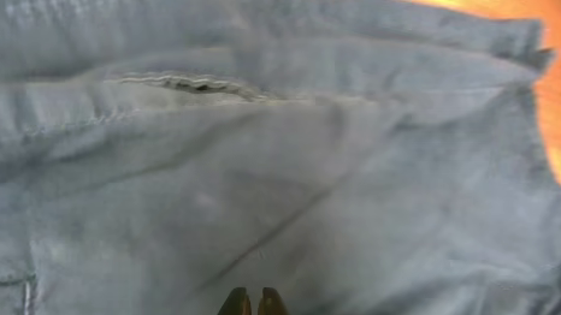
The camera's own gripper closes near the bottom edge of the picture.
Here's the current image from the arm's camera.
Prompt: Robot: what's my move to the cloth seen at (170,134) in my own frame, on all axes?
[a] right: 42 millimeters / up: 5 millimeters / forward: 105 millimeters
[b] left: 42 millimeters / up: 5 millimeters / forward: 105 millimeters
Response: b

